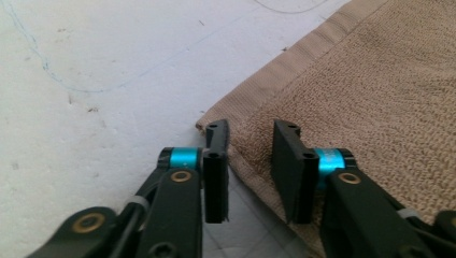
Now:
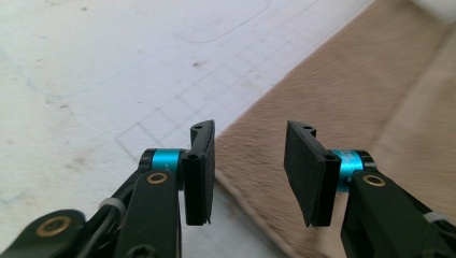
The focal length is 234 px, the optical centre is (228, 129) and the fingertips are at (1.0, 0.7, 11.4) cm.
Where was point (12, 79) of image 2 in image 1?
[24, 58]
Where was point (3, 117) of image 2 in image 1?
[9, 123]
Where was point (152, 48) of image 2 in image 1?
[219, 19]
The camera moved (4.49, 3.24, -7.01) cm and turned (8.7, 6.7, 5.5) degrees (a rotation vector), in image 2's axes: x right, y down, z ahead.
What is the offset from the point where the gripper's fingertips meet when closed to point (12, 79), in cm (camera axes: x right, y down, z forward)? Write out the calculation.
Match in image 1: (24, 58)
Lens distortion: small
Without the rotation = (24, 58) rotated by (-8.7, -6.7, -5.5) degrees = (-27, 112)
Parallax in x = -27 − 12 = -39 px
Pixels from centre = -27 − 228 = -255 px
Depth = (focal length × move right − pixels from centre × move ahead) ÷ parallax = (234 × 4.49 − (-255) × (-7.01)) ÷ (-39) = (1050.66 − 1787.55) ÷ (-39) = -736.89 ÷ (-39) = 18.9 cm
Right of the camera ≈ -17.6 cm
Down from the camera ≈ -4.1 cm
Offset = (right, down, depth) − fingertips = (-17.6, -4.1, 18.9) − (1.0, 0.7, 11.4) = (-18.6, -4.8, 7.5) cm
Would closing now pinch that exact spot? no
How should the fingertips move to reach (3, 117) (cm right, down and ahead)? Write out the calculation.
Match in image 1: (9, 123)
Lens distortion: small
Without the rotation = (9, 123) rotated by (-8.7, -6.7, -5.5) degrees = (-51, 186)
Parallax in y = 186 − 117 = 69 px
Pixels from centre = 186 − 129 = 57 px
Depth = (focal length × move down − pixels from centre × move ahead) ÷ parallax = (234 × 3.24 − 57 × (-7.01)) ÷ 69 = (758.16 − (-399.57)) ÷ 69 = 1157.73 ÷ 69 = 16.8 cm
Right of the camera ≈ -16.3 cm
Down from the camera ≈ -0.8 cm
Offset = (right, down, depth) − fingertips = (-16.3, -0.8, 16.8) − (1.0, 0.7, 11.4) = (-17.3, -1.5, 5.4) cm
Would closing now pinch that exact spot? no
